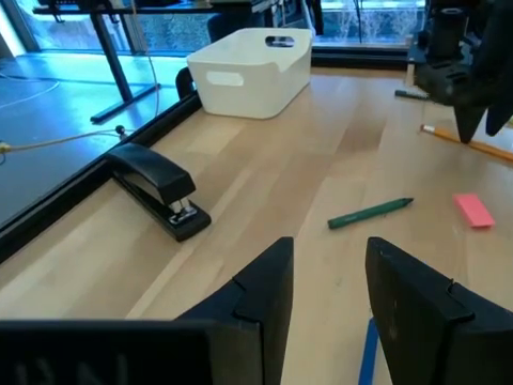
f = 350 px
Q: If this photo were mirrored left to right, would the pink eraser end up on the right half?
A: No.
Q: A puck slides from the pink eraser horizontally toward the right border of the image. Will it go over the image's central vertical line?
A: No.
